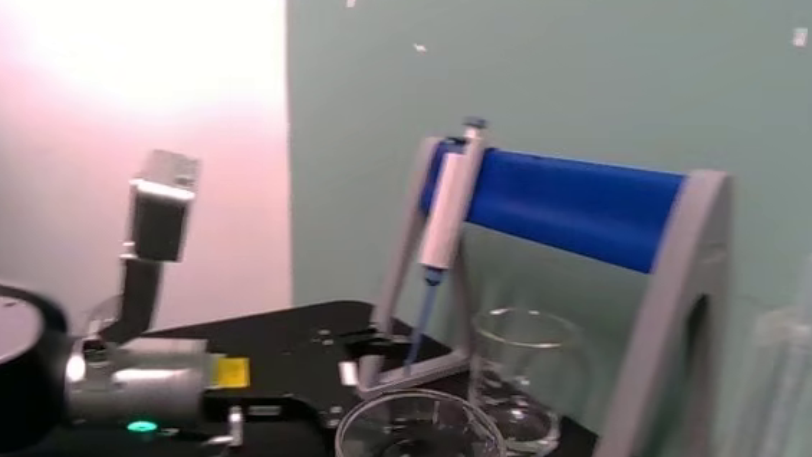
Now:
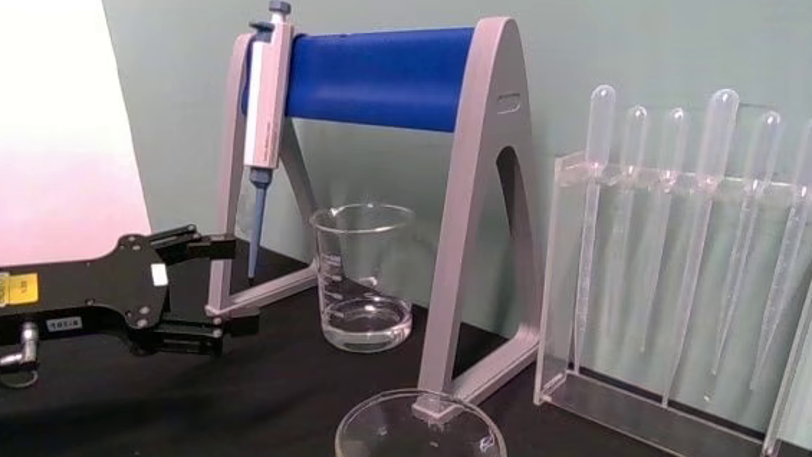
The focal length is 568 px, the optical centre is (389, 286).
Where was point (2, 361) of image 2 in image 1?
[213, 440]
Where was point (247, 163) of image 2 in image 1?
[423, 261]
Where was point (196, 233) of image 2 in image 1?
[375, 332]
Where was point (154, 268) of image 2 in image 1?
[343, 366]
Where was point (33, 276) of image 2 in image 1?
[244, 362]
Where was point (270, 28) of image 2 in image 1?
[465, 141]
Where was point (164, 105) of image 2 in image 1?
[329, 176]
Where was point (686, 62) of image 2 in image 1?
out of view
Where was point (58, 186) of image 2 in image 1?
[222, 235]
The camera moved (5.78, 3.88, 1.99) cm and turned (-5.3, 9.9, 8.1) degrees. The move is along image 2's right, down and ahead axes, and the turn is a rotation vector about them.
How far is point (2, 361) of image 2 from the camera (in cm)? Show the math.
Same point in image 1: (213, 440)
Lens distortion: small
With the camera's turn undone = (213, 440) rotated by (5.3, -9.9, -8.1) degrees = (126, 425)
Disparity in x = 126 − 2 = 124 px
Pixels from centre = 126 − 389 = -263 px
Depth = (focal length × move right − pixels from centre × move ahead) / disparity = (568 × 5.78 − (-263) × 1.99) / 124 = (3283.04 − (-523.37)) / 124 = 3806.41 / 124 = 30.7 cm
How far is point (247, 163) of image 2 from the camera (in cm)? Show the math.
Same point in image 1: (423, 261)
Lens distortion: small
With the camera's turn undone = (423, 261) rotated by (5.3, -9.9, -8.1) degrees = (317, 210)
Disparity in x = 317 − 247 = 70 px
Pixels from centre = 317 − 389 = -72 px
Depth = (focal length × move right − pixels from centre × move ahead) / disparity = (568 × 5.78 − (-72) × 1.99) / 70 = (3283.04 − (-143.28)) / 70 = 3426.32 / 70 = 48.9 cm
